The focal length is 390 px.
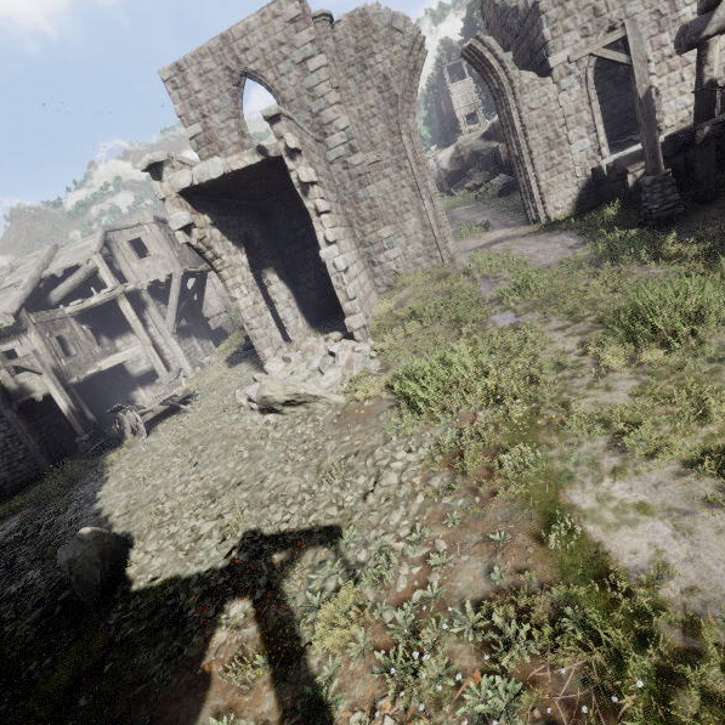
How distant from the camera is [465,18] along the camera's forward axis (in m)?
49.3

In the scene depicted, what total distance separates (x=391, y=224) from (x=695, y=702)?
589 inches

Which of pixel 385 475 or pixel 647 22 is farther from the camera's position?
pixel 647 22

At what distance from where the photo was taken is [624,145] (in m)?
16.1

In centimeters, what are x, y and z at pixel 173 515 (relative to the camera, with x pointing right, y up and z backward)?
(-357, -288, -741)

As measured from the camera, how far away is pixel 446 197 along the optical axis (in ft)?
118

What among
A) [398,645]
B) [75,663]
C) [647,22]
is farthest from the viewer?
[647,22]

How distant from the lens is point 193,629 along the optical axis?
4758 mm

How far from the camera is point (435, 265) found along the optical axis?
1584cm

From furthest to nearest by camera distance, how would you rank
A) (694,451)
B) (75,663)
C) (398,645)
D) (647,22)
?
(647,22) → (75,663) → (694,451) → (398,645)

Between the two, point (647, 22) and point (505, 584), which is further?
point (647, 22)

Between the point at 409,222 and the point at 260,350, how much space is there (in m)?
7.96

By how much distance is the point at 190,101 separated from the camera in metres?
14.6

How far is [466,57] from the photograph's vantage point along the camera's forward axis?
13.6 metres

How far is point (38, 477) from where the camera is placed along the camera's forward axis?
16109 mm

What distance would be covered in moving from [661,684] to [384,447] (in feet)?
13.8

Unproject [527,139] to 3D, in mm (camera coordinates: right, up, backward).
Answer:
(5981, 8081, -13862)

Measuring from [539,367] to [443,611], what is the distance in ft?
13.7

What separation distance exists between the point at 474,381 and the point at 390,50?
13.4m

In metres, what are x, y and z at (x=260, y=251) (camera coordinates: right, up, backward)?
(-3.66, 4.00, -13.97)

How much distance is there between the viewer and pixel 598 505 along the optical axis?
391 cm

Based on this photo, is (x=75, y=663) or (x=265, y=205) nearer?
(x=75, y=663)

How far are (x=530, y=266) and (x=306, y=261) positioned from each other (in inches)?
347
